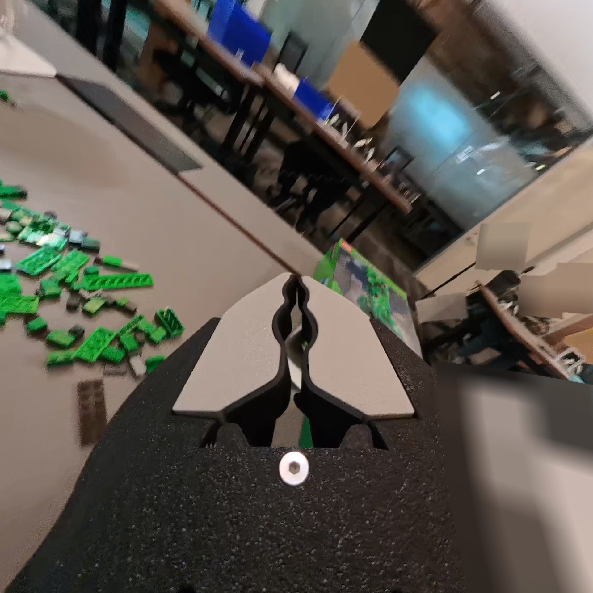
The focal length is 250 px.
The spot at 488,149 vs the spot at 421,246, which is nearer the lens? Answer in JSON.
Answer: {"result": "spot at 488,149"}
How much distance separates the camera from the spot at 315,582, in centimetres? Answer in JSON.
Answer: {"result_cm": 4}
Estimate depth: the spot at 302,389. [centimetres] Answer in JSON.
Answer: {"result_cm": 8}
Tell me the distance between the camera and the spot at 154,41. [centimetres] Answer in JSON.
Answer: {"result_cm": 217}
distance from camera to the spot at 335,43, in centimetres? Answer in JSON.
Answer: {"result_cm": 288}
